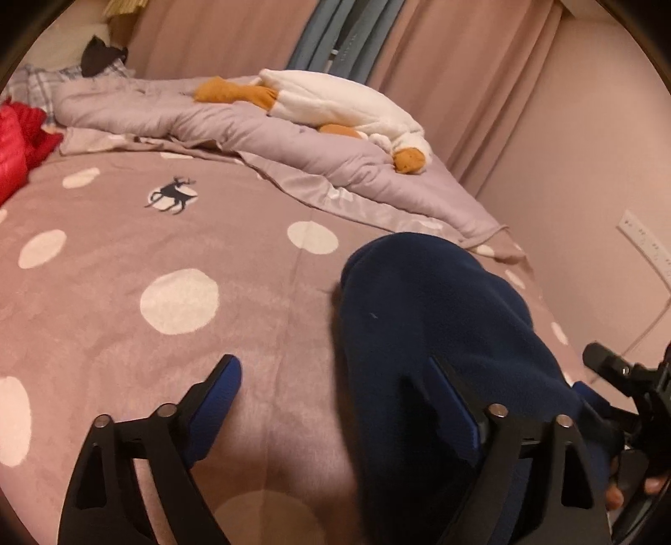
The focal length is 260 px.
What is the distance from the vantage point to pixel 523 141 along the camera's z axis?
1021 millimetres

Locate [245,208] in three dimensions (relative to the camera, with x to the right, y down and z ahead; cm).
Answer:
(-11.7, -10.5, 31.6)

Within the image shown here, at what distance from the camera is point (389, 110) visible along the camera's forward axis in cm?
60.9

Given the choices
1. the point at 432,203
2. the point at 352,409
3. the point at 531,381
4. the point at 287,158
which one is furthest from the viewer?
the point at 432,203

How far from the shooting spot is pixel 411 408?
11.9cm

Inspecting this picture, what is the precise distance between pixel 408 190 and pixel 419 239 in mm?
394

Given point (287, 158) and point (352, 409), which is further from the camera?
point (287, 158)

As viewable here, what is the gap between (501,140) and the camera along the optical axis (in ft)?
3.625

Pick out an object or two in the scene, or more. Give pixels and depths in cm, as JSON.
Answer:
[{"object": "lilac quilt", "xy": [235, 126], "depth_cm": 39.4}, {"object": "bed", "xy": [126, 260], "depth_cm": 18.1}]

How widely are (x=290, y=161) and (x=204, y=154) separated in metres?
0.163

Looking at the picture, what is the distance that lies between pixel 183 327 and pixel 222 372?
9.4 centimetres

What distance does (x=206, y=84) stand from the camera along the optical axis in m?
0.538

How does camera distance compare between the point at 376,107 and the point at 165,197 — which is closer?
the point at 165,197

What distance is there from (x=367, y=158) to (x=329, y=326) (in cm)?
40.8

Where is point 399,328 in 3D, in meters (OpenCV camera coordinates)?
(0.039, 0.024, 0.151)

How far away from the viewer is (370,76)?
0.922 meters

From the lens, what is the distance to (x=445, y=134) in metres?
1.131

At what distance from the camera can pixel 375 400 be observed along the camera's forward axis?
0.429 feet
